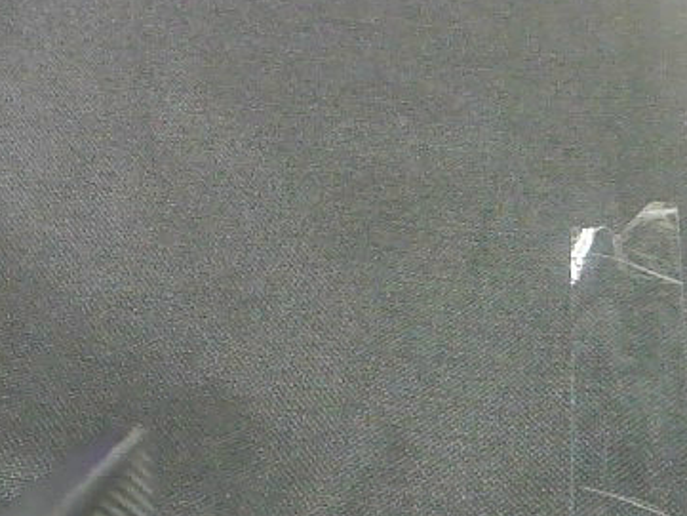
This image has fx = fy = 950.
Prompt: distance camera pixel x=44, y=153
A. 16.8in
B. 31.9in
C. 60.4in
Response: A

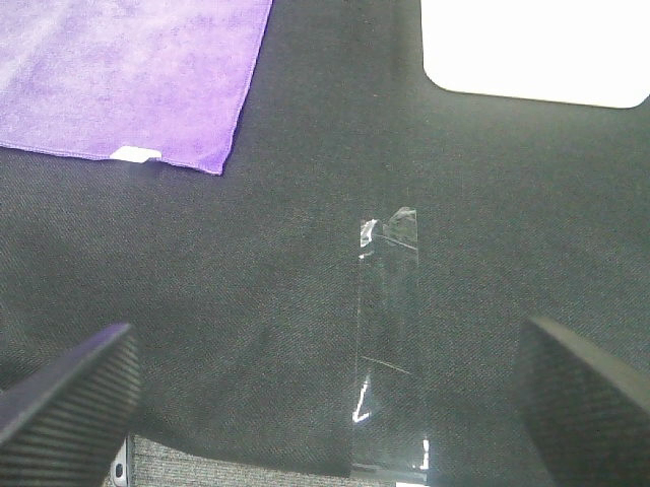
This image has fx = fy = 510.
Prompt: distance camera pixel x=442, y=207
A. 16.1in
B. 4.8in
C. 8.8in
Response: A

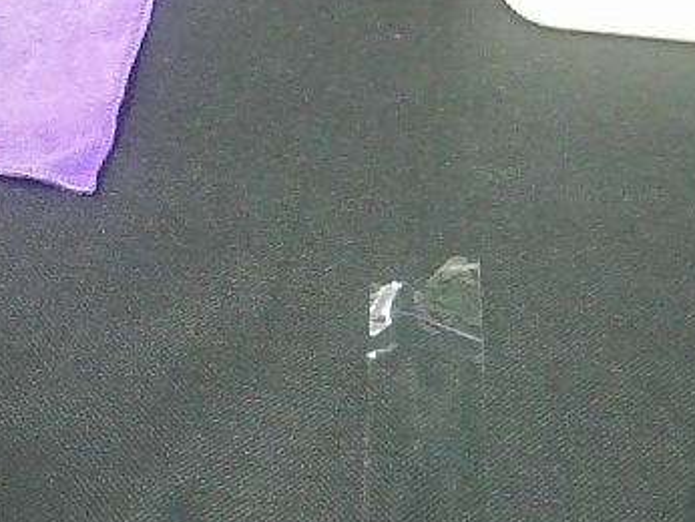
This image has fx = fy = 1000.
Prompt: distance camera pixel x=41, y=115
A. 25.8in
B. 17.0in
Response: B

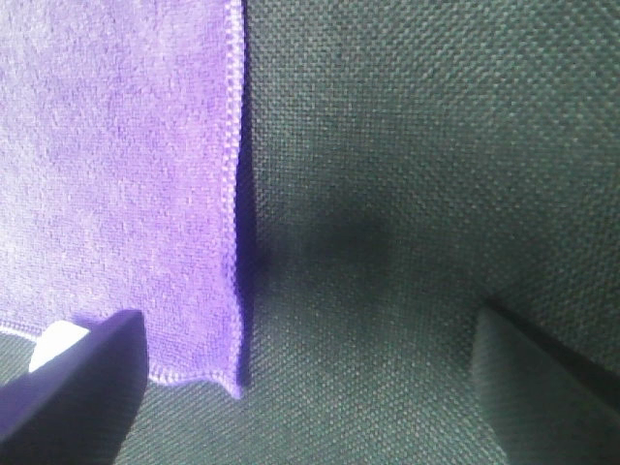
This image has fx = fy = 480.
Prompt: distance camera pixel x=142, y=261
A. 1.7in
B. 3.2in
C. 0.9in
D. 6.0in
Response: D

